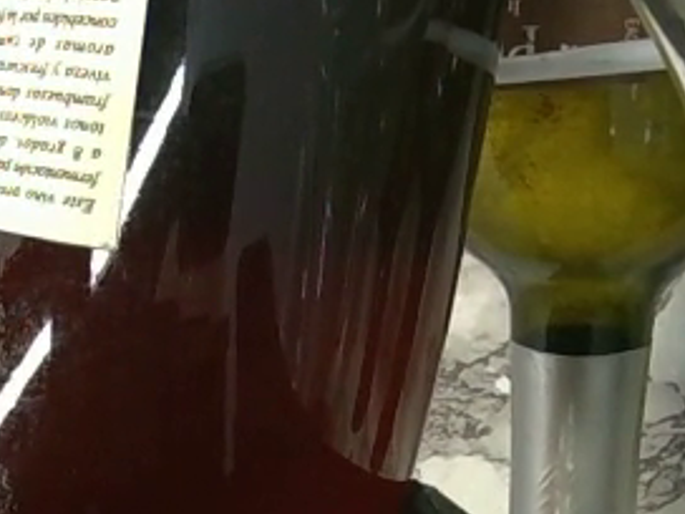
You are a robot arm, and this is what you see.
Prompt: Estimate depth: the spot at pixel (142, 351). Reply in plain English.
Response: 10.1 centimetres, roughly.

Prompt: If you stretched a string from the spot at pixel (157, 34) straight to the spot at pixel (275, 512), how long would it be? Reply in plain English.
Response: Straight line: 5.3 centimetres.

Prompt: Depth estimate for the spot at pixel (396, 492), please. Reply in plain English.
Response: Its depth is about 12.8 centimetres.

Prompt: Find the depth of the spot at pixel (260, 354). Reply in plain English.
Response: About 10.5 centimetres.

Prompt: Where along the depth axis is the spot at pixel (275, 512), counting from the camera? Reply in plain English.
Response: It's about 10.9 centimetres away.

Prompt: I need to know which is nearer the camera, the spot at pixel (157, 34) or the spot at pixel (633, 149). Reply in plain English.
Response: The spot at pixel (157, 34) is closest.

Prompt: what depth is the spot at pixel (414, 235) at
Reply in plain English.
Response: It's roughly 11.5 centimetres from the lens.

